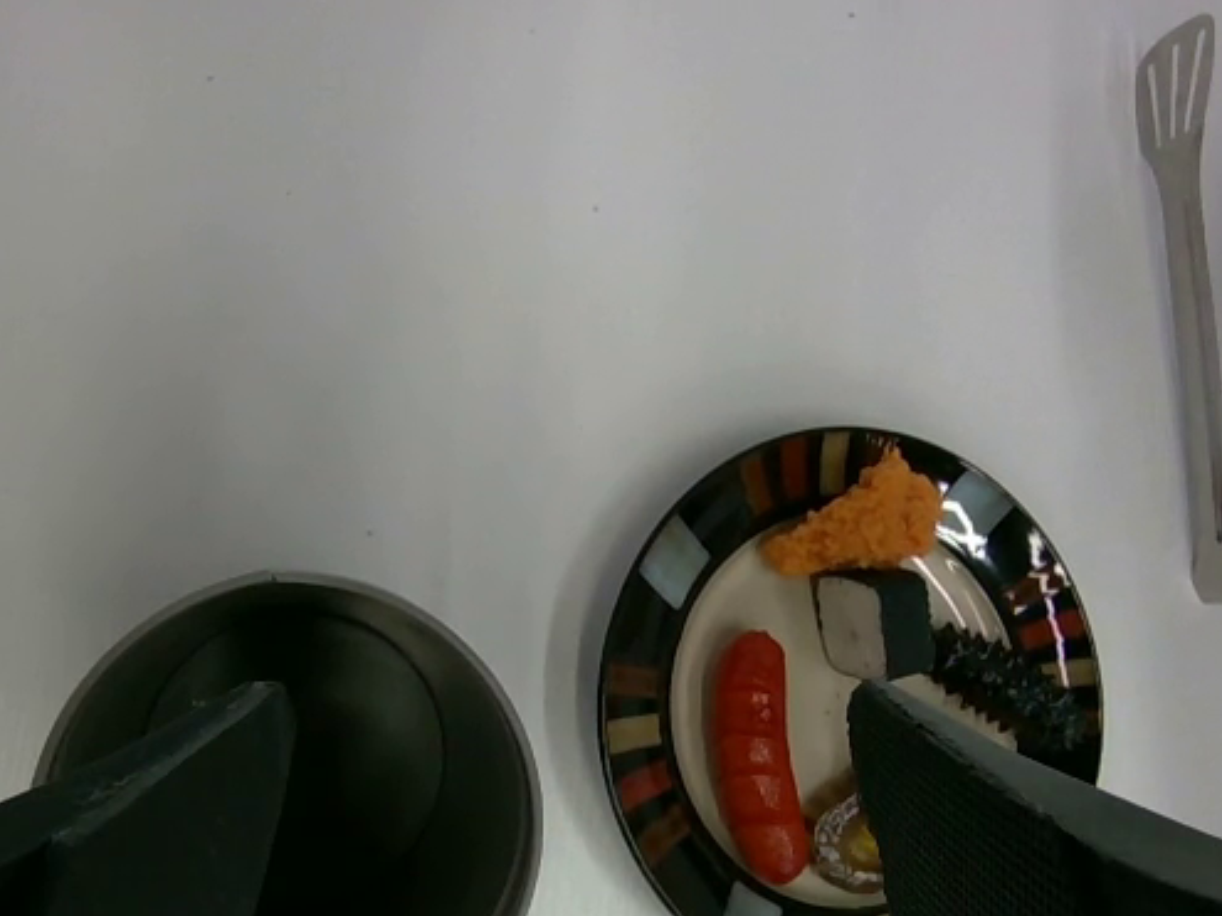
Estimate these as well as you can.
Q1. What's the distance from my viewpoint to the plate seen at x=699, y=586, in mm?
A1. It's 373 millimetres away.

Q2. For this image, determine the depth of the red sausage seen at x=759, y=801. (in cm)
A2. That's 35.4 centimetres.

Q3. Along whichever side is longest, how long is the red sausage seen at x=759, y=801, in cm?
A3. That's around 9.1 centimetres.

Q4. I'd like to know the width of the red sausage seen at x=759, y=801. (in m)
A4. roughly 0.026 metres

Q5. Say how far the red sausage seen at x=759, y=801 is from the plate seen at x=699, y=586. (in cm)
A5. Close to 8.3 centimetres.

